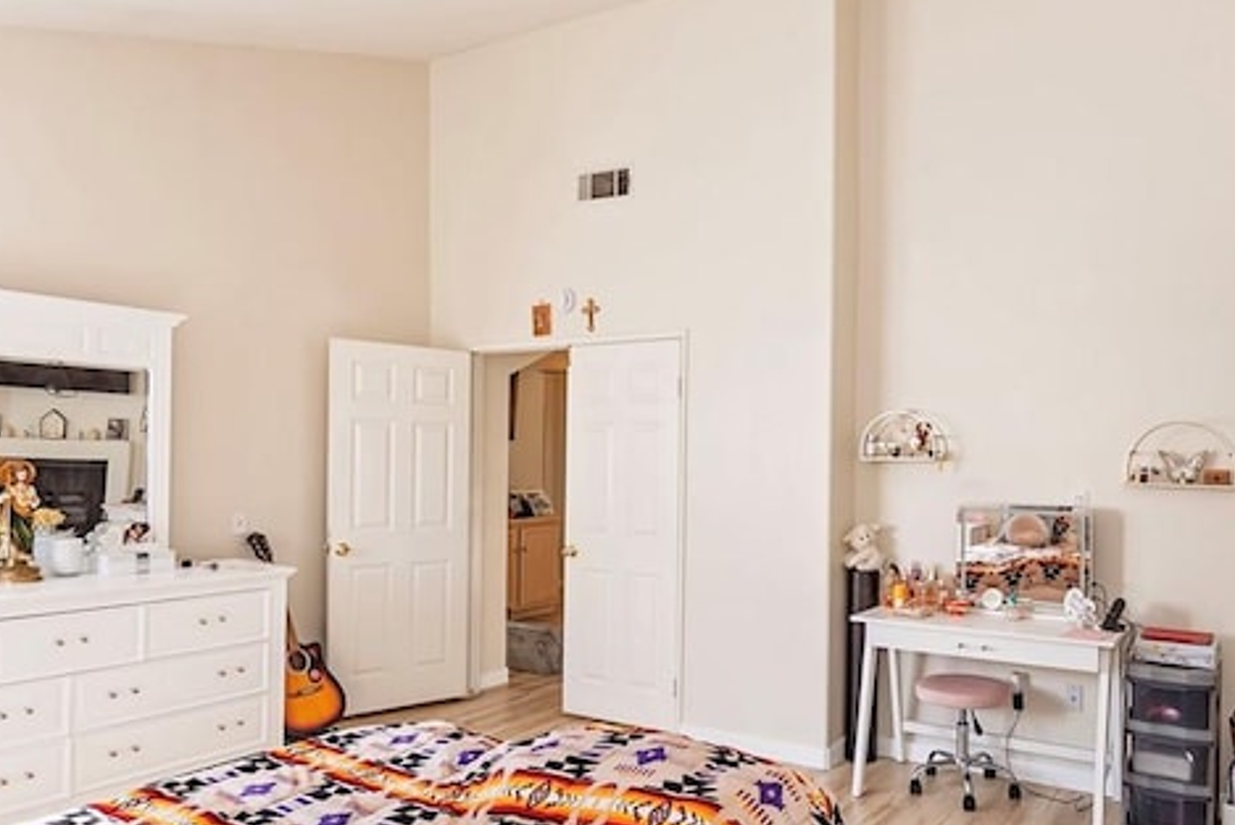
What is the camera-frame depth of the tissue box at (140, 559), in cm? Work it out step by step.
Edges: (94, 562), (176, 559)
Real size across the line of sight ≈ 34.8 cm
Apparent size = √((176 - 94)² + (562 - 559)²) = 82 px
Focal length ≈ 940 px
Distance = focal length · real size / apparent size = 940 · 34.8 / 82 = 398.9 cm
